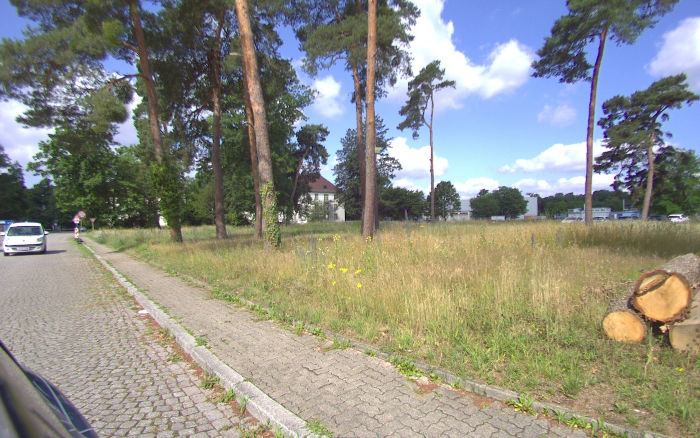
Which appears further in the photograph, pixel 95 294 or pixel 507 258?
pixel 95 294

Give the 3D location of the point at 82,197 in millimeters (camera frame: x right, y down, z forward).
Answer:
(-42282, -3138, 58619)

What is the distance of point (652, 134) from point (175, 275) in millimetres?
39059

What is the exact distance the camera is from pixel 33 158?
2148 inches

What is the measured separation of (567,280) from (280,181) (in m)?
55.0

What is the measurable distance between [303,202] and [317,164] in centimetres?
715

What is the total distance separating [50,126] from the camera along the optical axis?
17.4 metres

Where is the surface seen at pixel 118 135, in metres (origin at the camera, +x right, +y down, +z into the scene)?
(-12.75, -4.52, 20.50)

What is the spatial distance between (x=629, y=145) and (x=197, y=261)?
37197 mm

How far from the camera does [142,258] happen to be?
1545cm

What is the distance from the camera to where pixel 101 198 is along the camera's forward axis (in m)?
59.5

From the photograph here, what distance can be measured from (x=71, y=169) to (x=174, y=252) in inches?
2134

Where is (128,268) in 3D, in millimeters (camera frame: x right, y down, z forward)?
(-7430, 1699, 12501)

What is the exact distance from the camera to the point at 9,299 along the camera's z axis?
7.36 metres

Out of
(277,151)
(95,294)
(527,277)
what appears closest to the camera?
(527,277)

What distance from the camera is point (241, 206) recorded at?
6425cm

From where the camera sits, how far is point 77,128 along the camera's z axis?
64.5 ft

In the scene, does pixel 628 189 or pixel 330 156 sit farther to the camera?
pixel 330 156

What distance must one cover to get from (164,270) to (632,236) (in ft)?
46.4

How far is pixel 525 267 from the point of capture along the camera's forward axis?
591 cm

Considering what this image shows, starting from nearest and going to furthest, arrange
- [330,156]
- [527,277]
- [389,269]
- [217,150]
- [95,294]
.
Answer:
[527,277], [389,269], [95,294], [217,150], [330,156]

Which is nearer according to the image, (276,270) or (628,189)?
(276,270)

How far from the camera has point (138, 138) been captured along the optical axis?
41.5 m
